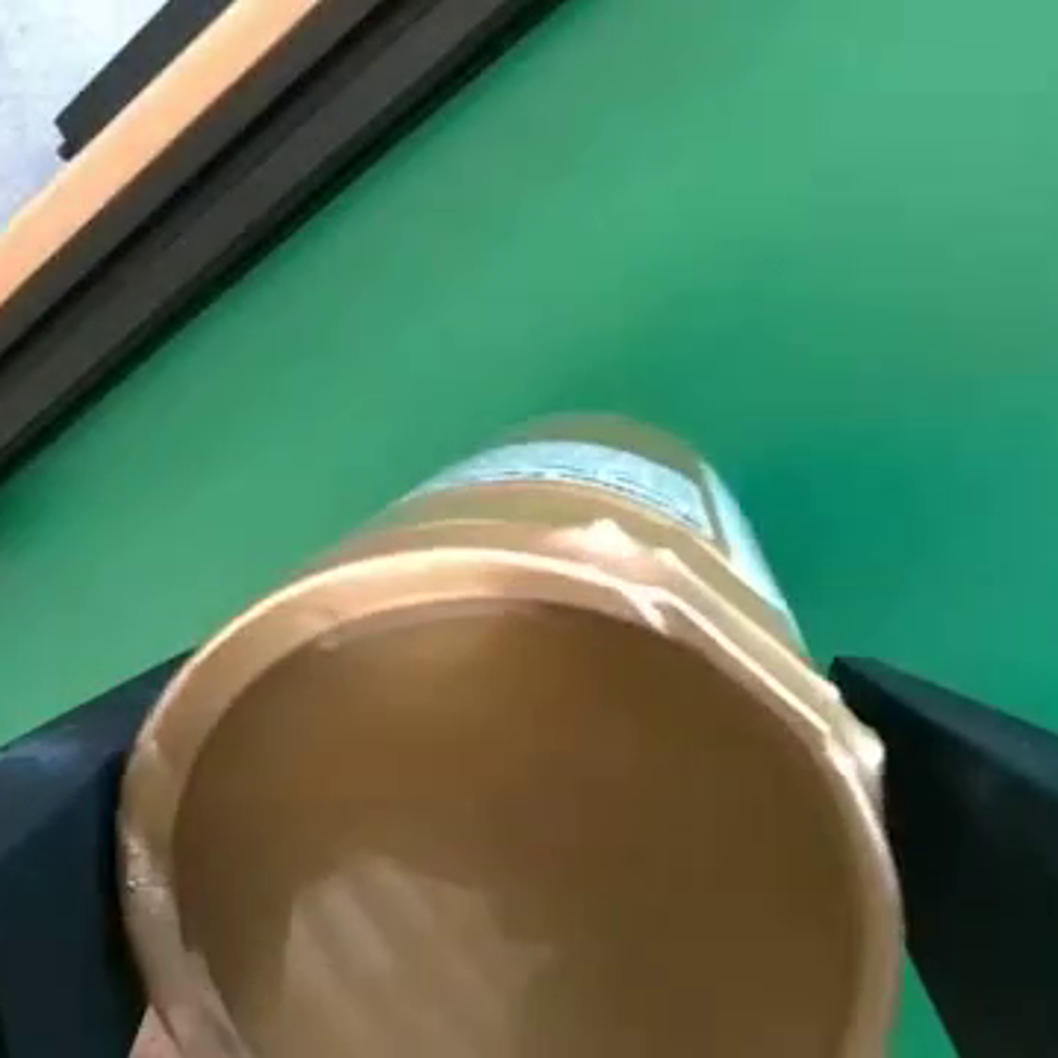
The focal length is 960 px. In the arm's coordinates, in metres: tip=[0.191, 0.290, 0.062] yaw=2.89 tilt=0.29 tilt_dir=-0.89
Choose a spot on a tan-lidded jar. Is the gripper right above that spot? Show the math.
Tan-lidded jar: at (505, 794)
Spot straight below the gripper: (530, 704)
Gap right in the picture ≈ 0.002 m
Gap up in the picture ≈ 0.003 m
Picture right, in the arm's axes = (cos(yaw), sin(yaw)) = (cos(2.89), sin(2.89)) = (-0.969, 0.249)
Picture up, in the arm's axes = (-sin(yaw), cos(yaw)) = (-0.249, -0.969)
Move = gap right × picture right + gap up × picture up = 0.002 × (-0.969, 0.249) + 0.003 × (-0.249, -0.969) = (-0.003, -0.002) m
New position = tip + move = (0.191, 0.290) + (-0.003, -0.002) = (0.188, 0.288) m
Distance to move = √((-0.003)² + (-0.002)²) = 0.004 m
Lined up (within 0.02 m)? 0.004 < 0.02, so yes
